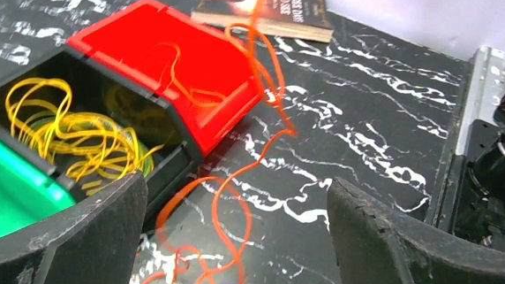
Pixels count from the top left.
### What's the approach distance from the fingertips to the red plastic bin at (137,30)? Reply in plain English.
In the pointing direction, the distance still to close between the jaws and the red plastic bin at (137,30) is 12.3 in.

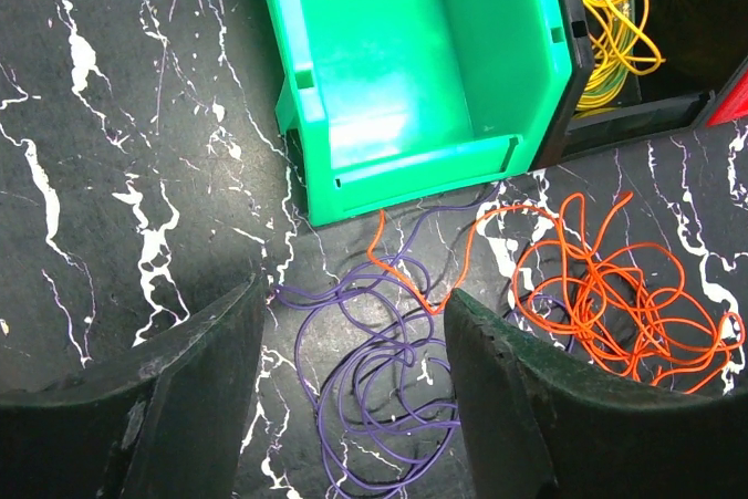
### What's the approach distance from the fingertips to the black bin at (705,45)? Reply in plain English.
In the pointing direction, the distance still to close between the jaws and the black bin at (705,45) is 6.5 in.

